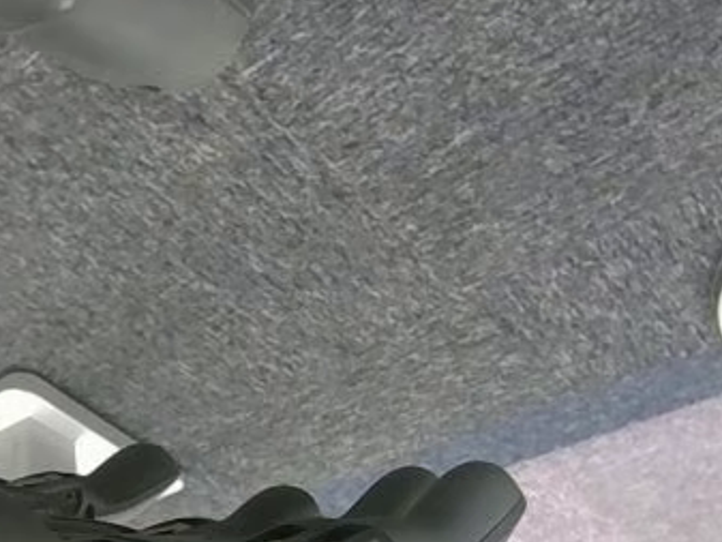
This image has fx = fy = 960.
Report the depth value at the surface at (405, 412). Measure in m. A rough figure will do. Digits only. 1.31
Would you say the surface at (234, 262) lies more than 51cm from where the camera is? yes
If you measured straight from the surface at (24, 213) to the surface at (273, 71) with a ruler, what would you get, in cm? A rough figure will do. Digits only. 38
